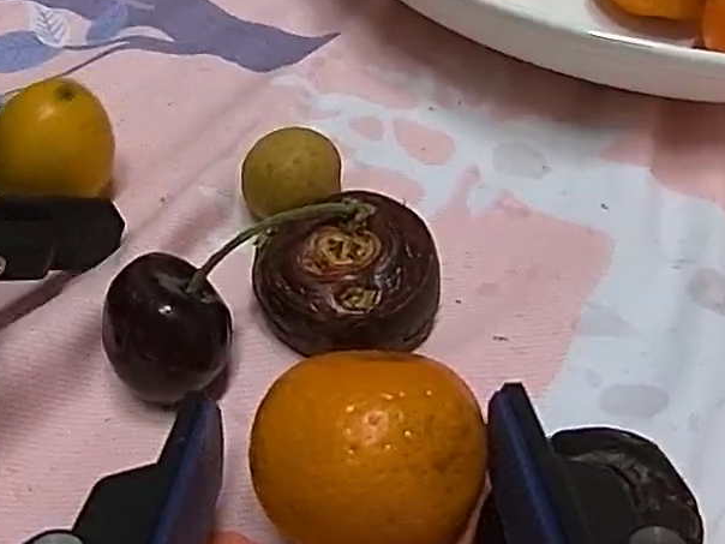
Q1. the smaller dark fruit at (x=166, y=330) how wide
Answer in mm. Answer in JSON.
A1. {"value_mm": 26}

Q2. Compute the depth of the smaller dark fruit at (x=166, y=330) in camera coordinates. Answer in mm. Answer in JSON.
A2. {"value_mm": 138}

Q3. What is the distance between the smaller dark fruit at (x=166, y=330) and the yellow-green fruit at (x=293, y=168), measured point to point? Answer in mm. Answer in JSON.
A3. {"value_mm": 53}

